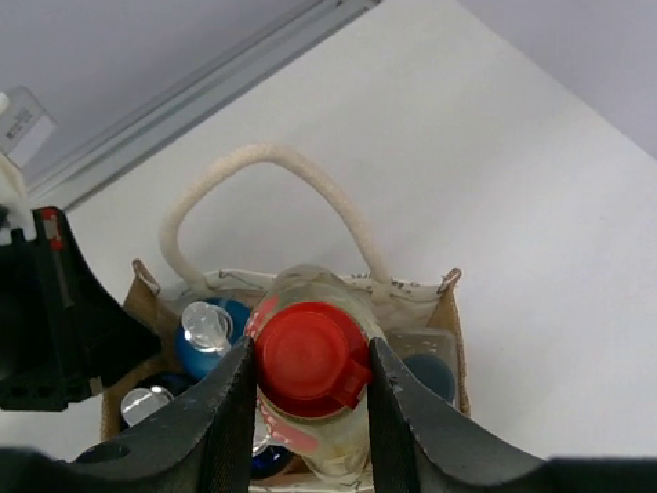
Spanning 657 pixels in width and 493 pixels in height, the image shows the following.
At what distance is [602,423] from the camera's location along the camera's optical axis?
0.44m

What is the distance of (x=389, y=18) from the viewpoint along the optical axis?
628 mm

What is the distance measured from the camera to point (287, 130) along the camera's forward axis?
57.2cm

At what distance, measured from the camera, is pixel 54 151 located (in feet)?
1.94

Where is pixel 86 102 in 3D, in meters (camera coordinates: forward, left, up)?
(0.580, 0.258, 0.153)

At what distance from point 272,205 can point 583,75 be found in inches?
13.30

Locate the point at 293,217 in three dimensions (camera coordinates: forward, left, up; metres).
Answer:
(0.532, 0.034, 0.028)

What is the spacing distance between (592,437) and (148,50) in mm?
573

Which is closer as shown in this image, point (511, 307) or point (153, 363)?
point (153, 363)

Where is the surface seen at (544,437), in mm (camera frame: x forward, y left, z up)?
(441, -180, -159)

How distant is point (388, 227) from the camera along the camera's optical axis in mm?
524

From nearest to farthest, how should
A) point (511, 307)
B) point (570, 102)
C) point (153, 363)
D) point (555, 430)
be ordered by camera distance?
point (153, 363), point (555, 430), point (511, 307), point (570, 102)

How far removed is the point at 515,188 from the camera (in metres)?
0.54

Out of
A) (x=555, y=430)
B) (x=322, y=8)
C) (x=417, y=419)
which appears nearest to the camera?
(x=417, y=419)

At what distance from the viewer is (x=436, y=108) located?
577 mm

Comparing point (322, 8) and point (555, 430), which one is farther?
point (322, 8)

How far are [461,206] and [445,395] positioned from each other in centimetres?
28.2

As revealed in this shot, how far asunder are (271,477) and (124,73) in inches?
18.35

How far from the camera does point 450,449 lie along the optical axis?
0.08m

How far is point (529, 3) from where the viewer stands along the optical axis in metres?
0.55

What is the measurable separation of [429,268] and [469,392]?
0.12 meters
